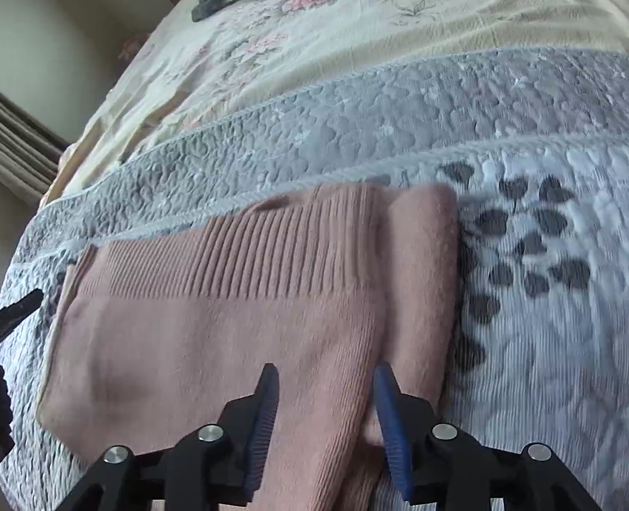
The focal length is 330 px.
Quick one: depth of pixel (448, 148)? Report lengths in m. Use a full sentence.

Along the camera's viewing axis, pixel (448, 148) is 0.227 meters out.

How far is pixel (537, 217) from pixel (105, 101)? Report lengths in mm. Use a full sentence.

Pixel (105, 101) lies at a distance from pixel (537, 217) of about 1308 millimeters.

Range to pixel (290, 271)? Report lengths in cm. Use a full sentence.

The distance between the lens and pixel (290, 271) is 22.5 centimeters.

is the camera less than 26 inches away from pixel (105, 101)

No

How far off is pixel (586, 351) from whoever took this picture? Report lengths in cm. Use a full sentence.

The distance between the lens and pixel (586, 351) is 11.7 centimeters.

